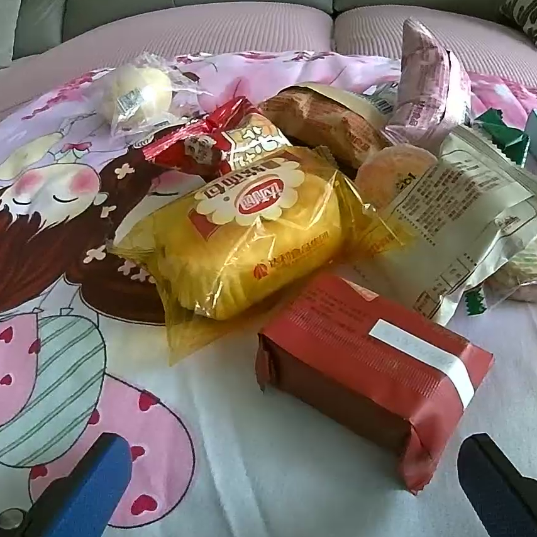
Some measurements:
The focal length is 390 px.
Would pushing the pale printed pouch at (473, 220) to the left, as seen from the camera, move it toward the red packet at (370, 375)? Yes
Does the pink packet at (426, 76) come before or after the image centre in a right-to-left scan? Before
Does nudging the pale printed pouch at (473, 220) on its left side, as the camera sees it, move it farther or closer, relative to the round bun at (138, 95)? Farther
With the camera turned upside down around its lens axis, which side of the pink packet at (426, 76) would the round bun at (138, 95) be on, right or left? Right
